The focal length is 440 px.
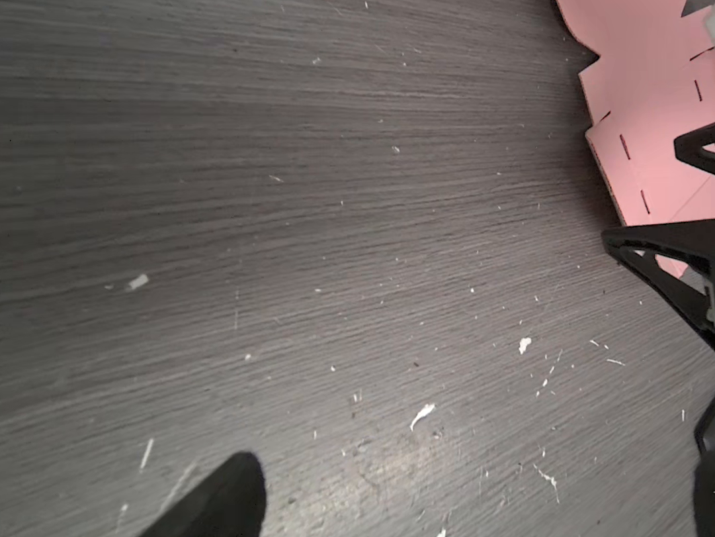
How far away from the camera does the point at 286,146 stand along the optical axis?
210mm

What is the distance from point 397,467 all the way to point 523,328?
101mm

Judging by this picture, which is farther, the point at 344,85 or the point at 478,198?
the point at 478,198

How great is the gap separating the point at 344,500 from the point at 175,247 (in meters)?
0.125

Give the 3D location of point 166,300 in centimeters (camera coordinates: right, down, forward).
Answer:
(-6.8, 1.0, 19.3)

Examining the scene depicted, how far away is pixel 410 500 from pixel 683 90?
0.389 metres

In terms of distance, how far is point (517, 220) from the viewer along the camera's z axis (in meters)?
0.258

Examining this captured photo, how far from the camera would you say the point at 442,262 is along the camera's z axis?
0.237m

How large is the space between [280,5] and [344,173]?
0.076 meters

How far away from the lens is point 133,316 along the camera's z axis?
190 mm

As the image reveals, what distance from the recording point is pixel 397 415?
0.226 m

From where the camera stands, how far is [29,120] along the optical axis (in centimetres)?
18.0

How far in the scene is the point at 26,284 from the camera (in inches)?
7.06

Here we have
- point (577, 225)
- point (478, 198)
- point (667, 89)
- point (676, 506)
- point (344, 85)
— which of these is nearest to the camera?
point (344, 85)

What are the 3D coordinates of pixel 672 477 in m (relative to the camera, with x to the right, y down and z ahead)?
(0.242, 0.154, 0.308)

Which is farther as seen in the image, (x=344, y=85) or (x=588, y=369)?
(x=588, y=369)

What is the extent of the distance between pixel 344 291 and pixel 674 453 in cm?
29.6

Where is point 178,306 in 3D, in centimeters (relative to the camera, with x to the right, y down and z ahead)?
(-6.4, 1.2, 19.4)

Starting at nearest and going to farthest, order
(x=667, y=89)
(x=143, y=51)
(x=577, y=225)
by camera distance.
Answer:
(x=143, y=51)
(x=577, y=225)
(x=667, y=89)

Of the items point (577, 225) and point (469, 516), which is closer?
point (469, 516)

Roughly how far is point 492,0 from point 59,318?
0.852ft

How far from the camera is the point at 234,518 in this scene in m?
0.100

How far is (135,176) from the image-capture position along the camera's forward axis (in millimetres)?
190
